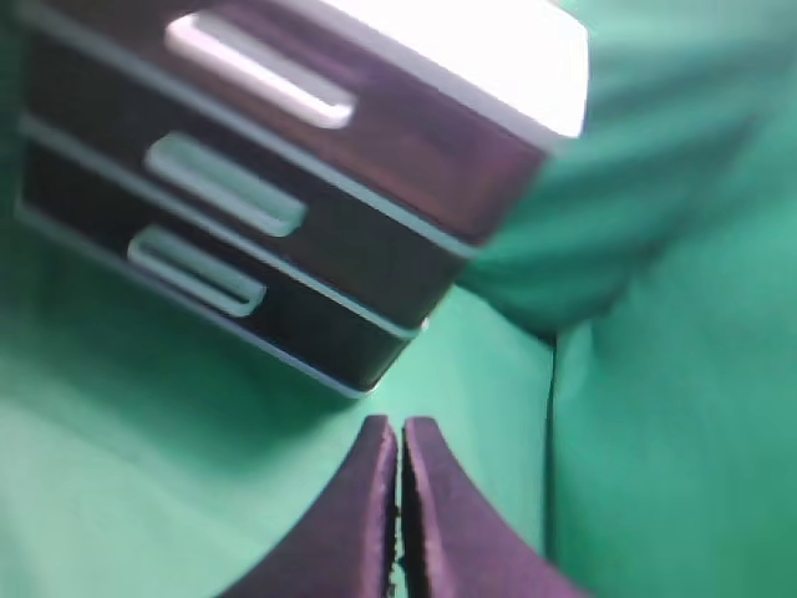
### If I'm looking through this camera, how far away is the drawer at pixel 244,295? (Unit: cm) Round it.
Roughly 46 centimetres.

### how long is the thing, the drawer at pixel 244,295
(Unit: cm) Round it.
Maybe 31 centimetres.

